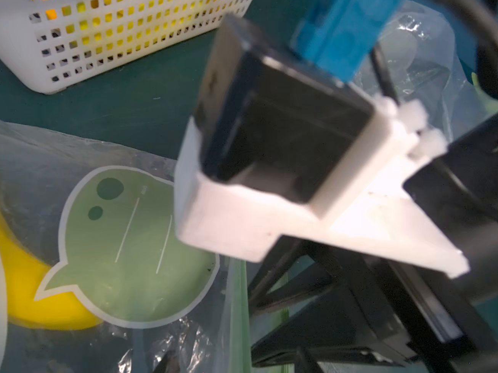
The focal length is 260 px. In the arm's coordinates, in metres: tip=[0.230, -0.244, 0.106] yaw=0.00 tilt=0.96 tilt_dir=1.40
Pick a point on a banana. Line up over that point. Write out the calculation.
Banana: at (22, 276)
Spot straight below the gripper: (206, 339)
Offset right in the image ≈ -0.107 m
Offset up in the image ≈ 0.029 m
Image right, in the arm's axes = (cos(yaw), sin(yaw)) = (cos(0.00), sin(0.00)) = (1.000, 0.000)
Image up, in the arm's axes = (-sin(yaw), cos(yaw)) = (0.000, 1.000)
Move = offset right * image right + offset up * image up = -0.107 * (1.000, 0.000) + 0.029 * (0.000, 1.000) = (-0.107, 0.029) m
Goal = tip + move = (0.230, -0.244) + (-0.107, 0.029) = (0.123, -0.215) m
Distance to move = sqrt((-0.107)^2 + 0.029^2) = 0.111 m
Lined up already (within 0.02 m)? 0.111 >= 0.02, so no
